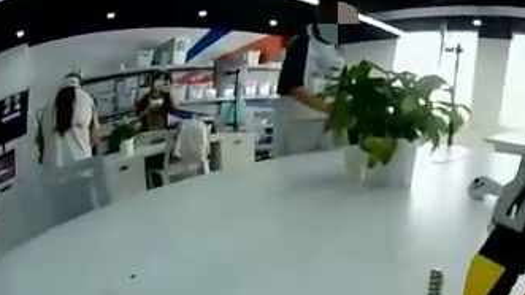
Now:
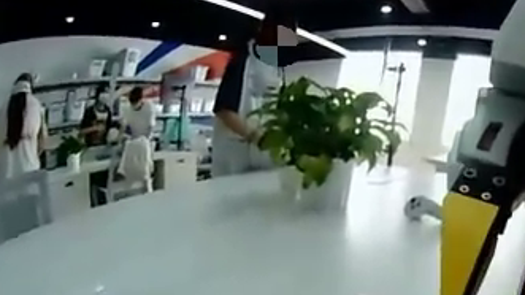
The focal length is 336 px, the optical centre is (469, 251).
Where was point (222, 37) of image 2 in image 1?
[273, 22]
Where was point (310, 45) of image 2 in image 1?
[365, 26]
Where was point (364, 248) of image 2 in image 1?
[428, 225]
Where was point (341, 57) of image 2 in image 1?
[396, 38]
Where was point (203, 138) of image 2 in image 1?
[259, 120]
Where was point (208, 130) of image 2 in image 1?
[265, 112]
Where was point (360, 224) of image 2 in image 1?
[425, 202]
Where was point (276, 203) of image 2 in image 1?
[341, 182]
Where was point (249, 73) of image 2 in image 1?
[312, 56]
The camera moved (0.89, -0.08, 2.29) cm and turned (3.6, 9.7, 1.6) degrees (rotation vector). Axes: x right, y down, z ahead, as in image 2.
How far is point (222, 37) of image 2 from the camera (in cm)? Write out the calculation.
In image 1: (273, 22)
Lens distortion: too large to triangulate
Depth ≈ 333.6 cm
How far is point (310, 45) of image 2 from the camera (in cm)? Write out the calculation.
In image 1: (365, 26)
Lens distortion: too large to triangulate
Depth ≈ 469.3 cm
